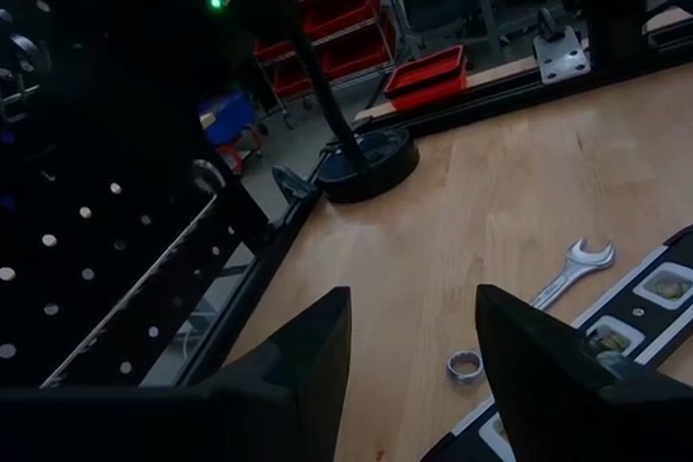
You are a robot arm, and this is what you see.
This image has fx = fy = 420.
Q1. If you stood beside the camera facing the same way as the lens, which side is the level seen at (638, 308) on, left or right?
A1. right

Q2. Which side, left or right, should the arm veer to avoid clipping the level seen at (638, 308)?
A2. left

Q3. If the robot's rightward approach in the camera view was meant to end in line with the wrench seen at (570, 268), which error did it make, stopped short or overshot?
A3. stopped short

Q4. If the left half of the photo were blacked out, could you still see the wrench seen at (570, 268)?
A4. yes

